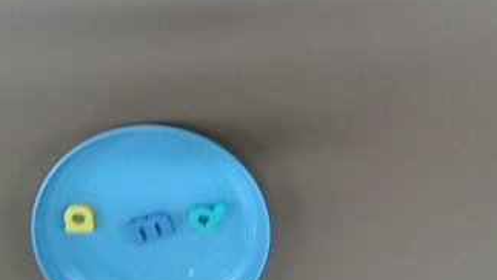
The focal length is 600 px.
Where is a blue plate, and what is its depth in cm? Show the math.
Position in the image: (171, 257)
Endpoints: (33, 230), (270, 230)
Apparent size = 270 - 33 = 237 px
Actual size ≈ 19.8 cm
Distance from the camera = focal length × actual size / apparent size = 600 × 19.8 / 237 = 50.1 cm
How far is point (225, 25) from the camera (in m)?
0.472
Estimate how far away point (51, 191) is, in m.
0.489
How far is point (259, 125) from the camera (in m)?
0.499
